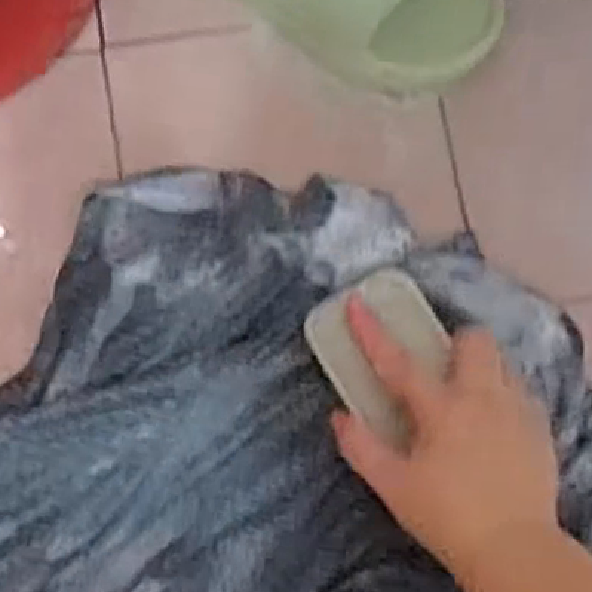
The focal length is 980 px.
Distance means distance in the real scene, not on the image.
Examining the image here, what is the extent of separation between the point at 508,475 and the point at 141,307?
0.222m

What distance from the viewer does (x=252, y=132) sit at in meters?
0.611

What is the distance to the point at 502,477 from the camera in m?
0.490

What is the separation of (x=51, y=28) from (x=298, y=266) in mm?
208

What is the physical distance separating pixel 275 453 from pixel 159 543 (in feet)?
0.265

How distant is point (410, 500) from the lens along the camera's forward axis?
1.625ft

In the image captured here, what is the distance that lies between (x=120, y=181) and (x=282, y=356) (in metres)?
0.144

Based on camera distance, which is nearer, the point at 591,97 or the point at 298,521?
the point at 298,521

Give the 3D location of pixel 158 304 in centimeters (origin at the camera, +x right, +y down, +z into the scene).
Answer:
(-8.0, 0.5, 56.8)

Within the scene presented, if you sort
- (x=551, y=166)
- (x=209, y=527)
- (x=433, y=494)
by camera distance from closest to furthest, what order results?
1. (x=433, y=494)
2. (x=209, y=527)
3. (x=551, y=166)

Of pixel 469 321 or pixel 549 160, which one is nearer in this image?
pixel 469 321

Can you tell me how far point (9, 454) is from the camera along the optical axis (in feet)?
1.737

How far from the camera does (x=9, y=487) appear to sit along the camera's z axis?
52.8cm

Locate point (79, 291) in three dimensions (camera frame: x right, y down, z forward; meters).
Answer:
(-0.125, -0.003, 0.559)

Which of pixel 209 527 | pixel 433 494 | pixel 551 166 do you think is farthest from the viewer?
pixel 551 166

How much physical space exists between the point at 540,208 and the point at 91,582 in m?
0.341

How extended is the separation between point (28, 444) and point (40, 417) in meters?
0.016

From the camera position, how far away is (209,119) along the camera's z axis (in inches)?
23.92

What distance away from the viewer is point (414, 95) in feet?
2.016

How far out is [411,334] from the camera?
539 millimetres

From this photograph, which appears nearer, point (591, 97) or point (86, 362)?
point (86, 362)

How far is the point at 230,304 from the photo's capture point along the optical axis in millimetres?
572

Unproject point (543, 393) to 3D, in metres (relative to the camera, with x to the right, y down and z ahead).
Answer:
(0.138, 0.055, 0.567)
